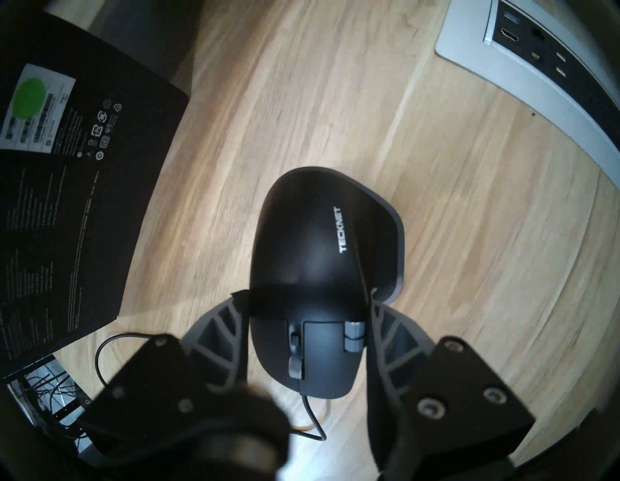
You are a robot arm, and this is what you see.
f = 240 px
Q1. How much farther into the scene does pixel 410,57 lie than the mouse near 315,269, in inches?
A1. Pixel 410,57 sits 1.7 inches further back.

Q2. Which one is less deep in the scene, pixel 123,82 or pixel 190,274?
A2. pixel 123,82

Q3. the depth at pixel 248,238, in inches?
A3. It's about 6.5 inches away.

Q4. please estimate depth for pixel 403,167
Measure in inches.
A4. I'd say 5.7 inches.

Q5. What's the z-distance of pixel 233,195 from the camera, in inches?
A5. Roughly 6.5 inches from the viewpoint.

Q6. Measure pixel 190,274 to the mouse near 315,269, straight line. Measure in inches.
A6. Somewhere around 5.0 inches.

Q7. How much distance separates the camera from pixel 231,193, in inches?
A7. I'd say 6.5 inches.

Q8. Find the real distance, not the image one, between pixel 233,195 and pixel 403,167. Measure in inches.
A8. That's roughly 4.6 inches.

